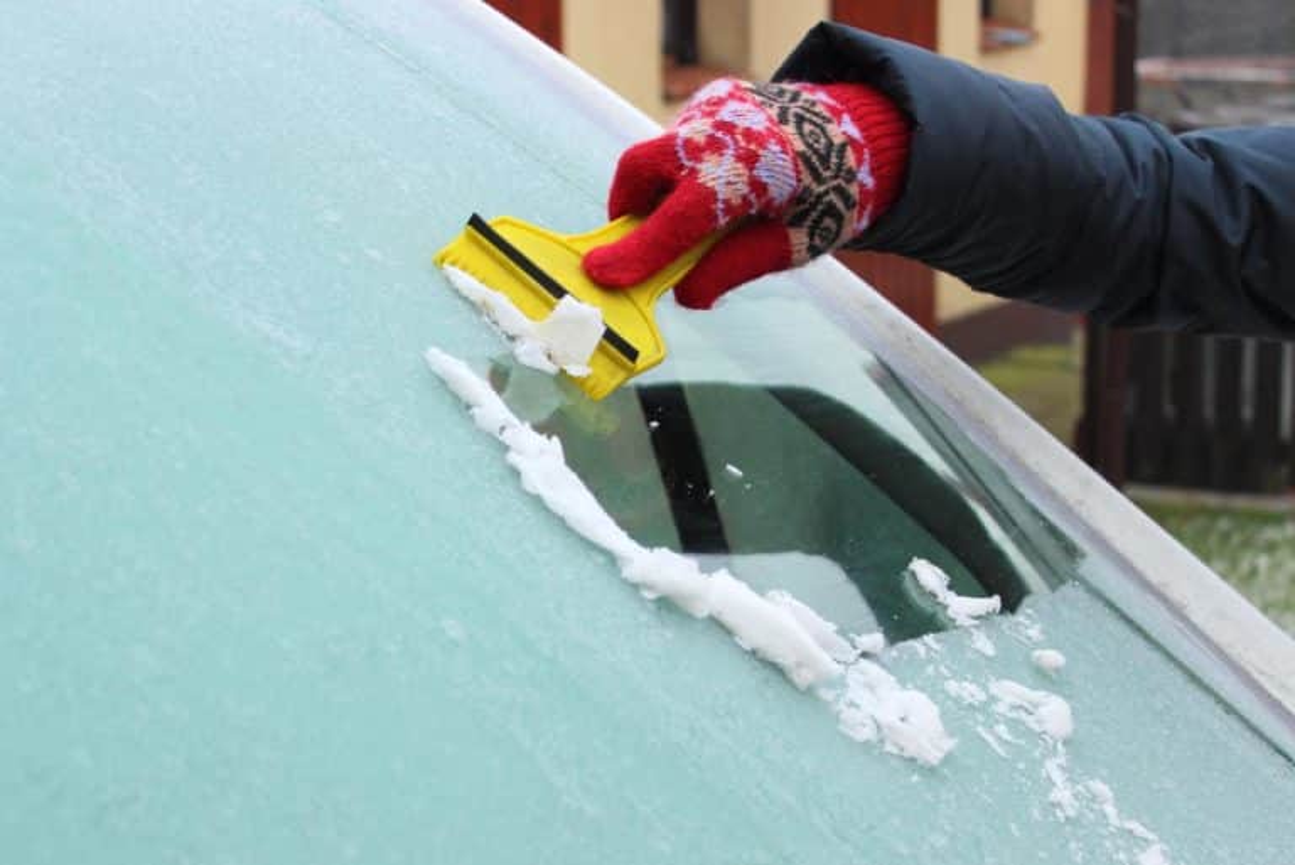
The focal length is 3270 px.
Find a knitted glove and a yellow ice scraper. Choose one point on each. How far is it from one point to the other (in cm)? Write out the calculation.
Knitted glove: at (756, 182), depth ≈ 155.9 cm
Yellow ice scraper: at (564, 275), depth ≈ 151.3 cm
Difference in the image plane ≈ 10.2 cm
Depth difference = 155.9 - 151.3 = 4.6 cm
Total distance = √(difference in the image plane² + depth difference²) = √(10.2² + 4.6²) = 11.2 cm
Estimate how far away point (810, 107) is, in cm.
162.7
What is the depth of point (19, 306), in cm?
129.0
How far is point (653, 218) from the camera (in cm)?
153.2
